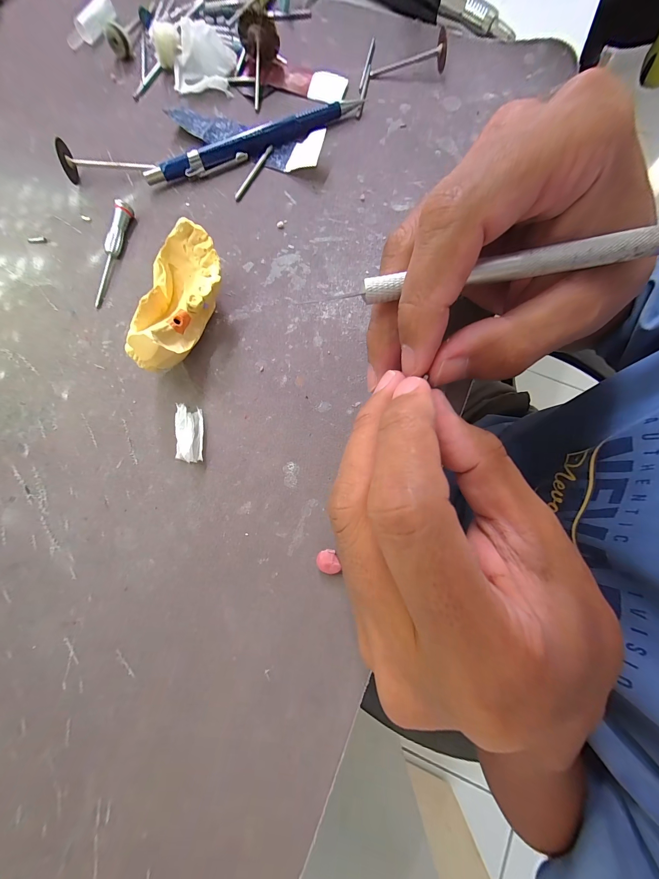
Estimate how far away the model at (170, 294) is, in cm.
13.5
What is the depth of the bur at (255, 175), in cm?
16.7
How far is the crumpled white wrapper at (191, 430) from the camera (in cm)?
13.5
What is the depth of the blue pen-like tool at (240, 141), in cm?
16.7
